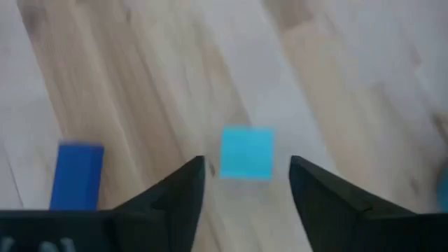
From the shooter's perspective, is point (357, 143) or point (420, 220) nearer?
point (420, 220)

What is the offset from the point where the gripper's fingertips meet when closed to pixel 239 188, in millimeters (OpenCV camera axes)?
(-2, 24, 51)

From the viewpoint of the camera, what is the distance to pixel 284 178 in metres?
0.159

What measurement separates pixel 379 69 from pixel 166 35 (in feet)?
0.521

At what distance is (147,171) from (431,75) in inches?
8.44

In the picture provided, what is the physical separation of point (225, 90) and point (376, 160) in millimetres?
117

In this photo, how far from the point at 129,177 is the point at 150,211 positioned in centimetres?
11.8

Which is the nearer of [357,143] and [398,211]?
[398,211]

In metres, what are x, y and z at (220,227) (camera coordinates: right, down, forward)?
(-0.005, 0.069, 0.158)

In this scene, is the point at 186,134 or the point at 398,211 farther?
the point at 186,134

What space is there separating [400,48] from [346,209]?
15.8 cm

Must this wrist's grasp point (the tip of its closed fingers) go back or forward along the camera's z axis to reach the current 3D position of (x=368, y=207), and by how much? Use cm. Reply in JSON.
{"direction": "back", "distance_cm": 4.8}

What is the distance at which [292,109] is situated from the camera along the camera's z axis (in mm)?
164

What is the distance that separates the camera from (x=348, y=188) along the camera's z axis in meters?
0.073

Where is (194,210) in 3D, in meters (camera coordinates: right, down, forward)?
(-0.012, 0.031, 0.086)

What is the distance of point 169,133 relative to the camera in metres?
0.166

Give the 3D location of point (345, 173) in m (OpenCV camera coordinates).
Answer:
(0.083, 0.032, 0.158)

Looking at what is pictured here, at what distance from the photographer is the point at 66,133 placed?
168 mm

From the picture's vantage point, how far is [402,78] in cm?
16.2

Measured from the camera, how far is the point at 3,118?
0.563ft

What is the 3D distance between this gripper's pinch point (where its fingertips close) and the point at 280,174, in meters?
0.059

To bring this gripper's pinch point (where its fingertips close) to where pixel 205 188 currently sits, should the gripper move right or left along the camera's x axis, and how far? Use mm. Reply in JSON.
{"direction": "left", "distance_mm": 25}

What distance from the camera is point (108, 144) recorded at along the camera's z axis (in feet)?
0.546

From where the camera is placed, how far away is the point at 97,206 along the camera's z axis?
0.529ft

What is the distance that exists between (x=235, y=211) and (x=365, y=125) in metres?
0.110
